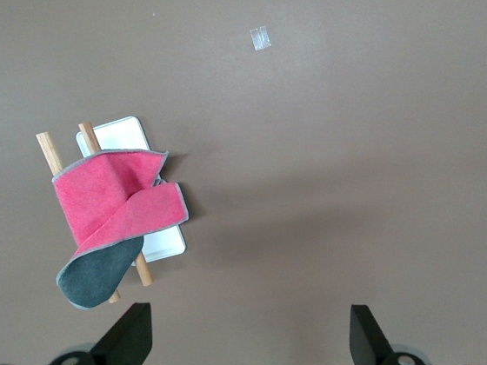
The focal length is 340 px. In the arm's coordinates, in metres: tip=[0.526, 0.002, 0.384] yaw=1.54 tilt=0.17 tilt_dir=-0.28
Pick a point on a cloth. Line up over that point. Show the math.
Cloth: at (111, 201)
Where the gripper would land: (277, 161)
Offset right in the picture ≈ -0.217 m
Offset up in the picture ≈ -0.030 m
Picture right, in the arm's axes = (cos(yaw), sin(yaw)) = (cos(1.54), sin(1.54)) = (0.031, 1.000)
Picture up, in the arm's axes = (-sin(yaw), cos(yaw)) = (-1.000, 0.031)
Move = offset right × picture right + offset up × picture up = -0.217 × (0.031, 1.000) + (-0.030) × (-1.000, 0.031) = (0.023, -0.218) m
Target = tip + move = (0.526, 0.002) + (0.023, -0.218) = (0.549, -0.216) m
Distance to move = √(0.023² + (-0.218)²) = 0.219 m
Already lined up (within 0.02 m)? 0.219 ≥ 0.02, so no
